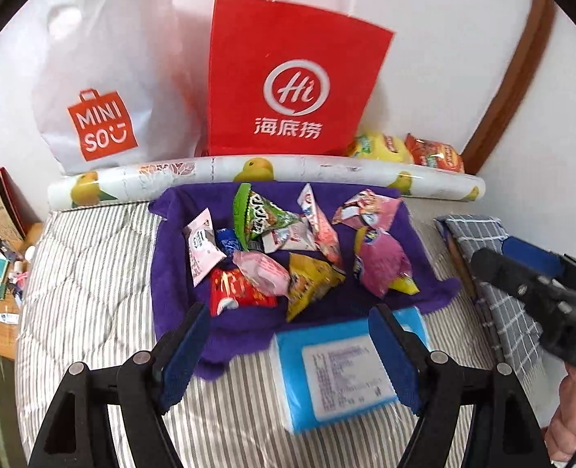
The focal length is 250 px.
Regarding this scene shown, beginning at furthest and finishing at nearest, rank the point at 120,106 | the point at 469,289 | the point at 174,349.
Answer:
1. the point at 469,289
2. the point at 120,106
3. the point at 174,349

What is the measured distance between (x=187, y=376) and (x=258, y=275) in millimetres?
162

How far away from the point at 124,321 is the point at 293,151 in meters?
0.329

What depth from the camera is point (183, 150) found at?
1.085 feet

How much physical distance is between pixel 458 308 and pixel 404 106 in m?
0.421

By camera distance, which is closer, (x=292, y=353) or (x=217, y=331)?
(x=292, y=353)

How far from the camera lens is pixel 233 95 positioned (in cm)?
27.8

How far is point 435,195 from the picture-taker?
1.443ft

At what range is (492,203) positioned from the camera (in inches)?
21.27

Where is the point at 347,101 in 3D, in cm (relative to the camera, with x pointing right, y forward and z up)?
(8.2, 31.0, 18.6)

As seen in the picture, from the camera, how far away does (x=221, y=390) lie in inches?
8.02

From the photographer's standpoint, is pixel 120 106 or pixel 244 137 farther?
pixel 244 137

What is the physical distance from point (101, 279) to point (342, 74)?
1.310 feet

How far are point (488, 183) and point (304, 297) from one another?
672 mm

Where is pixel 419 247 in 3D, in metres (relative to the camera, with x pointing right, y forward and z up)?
(0.190, 0.326, -0.018)

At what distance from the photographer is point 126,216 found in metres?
0.302

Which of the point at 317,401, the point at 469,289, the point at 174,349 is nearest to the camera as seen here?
the point at 174,349

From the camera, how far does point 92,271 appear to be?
242 mm

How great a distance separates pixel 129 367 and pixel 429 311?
0.311 meters

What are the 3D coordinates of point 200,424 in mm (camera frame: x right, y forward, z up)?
(-85, 177, -182)

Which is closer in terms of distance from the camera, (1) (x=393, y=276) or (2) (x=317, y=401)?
(2) (x=317, y=401)

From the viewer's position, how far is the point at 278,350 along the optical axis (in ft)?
0.614

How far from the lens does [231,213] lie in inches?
12.92
